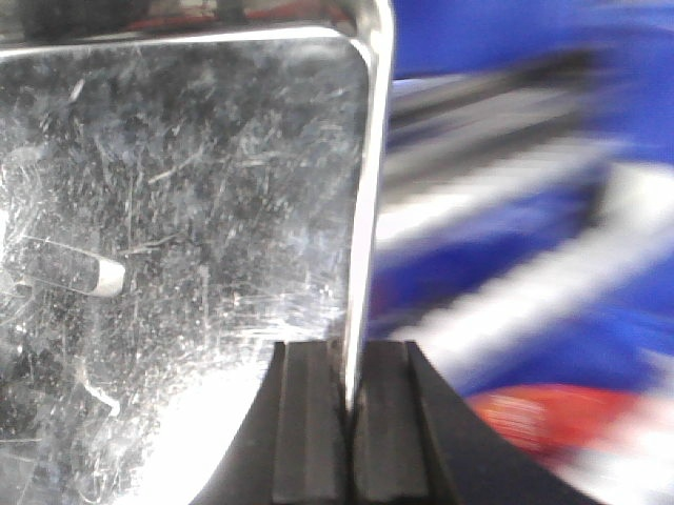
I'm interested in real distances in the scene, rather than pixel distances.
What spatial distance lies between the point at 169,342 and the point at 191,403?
0.069 feet

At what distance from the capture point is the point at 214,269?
171 millimetres

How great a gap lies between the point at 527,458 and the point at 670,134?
18.42 inches

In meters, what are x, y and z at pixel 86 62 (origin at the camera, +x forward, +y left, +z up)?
(0.194, 0.092, 0.064)

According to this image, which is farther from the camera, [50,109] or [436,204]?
[436,204]

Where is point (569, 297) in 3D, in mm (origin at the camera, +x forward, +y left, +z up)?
(424, -188, -50)

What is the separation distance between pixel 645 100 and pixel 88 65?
0.55 m

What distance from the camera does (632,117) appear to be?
1.892 ft

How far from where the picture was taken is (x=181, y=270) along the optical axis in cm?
17.4

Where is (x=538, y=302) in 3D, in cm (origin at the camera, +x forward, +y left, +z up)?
(41.3, -15.9, -5.3)

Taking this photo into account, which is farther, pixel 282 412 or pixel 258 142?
pixel 258 142

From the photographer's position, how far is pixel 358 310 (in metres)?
0.13

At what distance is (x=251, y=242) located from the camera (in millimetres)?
167

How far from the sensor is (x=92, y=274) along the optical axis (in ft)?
0.61

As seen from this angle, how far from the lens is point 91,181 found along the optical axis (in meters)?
0.19

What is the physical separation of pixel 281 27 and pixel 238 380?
0.11m

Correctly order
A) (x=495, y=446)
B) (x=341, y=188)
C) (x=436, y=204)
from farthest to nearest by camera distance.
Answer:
1. (x=436, y=204)
2. (x=341, y=188)
3. (x=495, y=446)

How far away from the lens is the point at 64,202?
0.629 ft

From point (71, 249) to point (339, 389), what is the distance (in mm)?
131

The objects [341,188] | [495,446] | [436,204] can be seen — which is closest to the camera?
[495,446]

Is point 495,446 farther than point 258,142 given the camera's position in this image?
No

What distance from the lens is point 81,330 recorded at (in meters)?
0.18

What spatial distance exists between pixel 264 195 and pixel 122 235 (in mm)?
55
